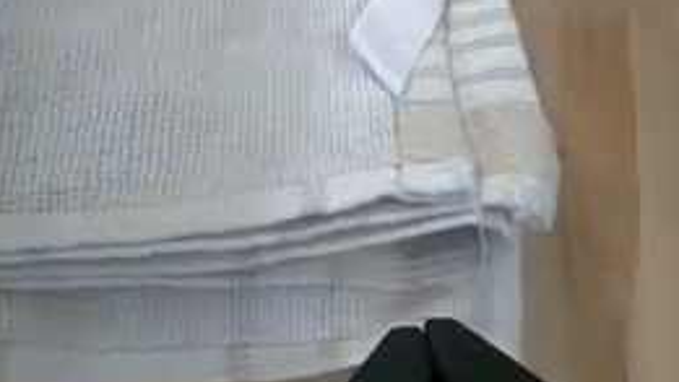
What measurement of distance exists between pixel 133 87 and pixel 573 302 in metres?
0.124

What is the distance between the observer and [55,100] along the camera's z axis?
18.3 cm

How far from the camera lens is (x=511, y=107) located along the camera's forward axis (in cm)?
21.9

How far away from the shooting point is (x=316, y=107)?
20.8cm

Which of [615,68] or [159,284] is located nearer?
[159,284]

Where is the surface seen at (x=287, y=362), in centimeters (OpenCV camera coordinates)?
(-1.1, 3.7, 18.3)

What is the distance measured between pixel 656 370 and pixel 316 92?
4.66 inches

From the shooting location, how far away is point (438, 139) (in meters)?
0.208

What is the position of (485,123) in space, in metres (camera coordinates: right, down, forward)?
(0.037, -0.017, 0.215)

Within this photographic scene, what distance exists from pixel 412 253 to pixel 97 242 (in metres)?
0.073

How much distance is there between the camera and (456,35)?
9.06 inches

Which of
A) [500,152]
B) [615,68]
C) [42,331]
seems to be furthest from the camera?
[615,68]

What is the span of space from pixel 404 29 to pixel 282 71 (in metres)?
0.037

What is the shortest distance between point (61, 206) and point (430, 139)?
88 mm

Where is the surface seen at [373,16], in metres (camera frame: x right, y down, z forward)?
(0.009, -0.046, 0.223)

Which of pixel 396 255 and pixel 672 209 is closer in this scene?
pixel 396 255

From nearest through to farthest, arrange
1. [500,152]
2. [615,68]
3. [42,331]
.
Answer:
[42,331], [500,152], [615,68]

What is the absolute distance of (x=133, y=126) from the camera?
0.620ft

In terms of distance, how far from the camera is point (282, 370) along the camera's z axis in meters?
0.182

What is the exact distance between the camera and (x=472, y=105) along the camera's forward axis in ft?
0.714

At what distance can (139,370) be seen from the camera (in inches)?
6.69

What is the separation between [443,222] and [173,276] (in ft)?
0.208

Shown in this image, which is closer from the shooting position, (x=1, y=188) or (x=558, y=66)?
(x=1, y=188)
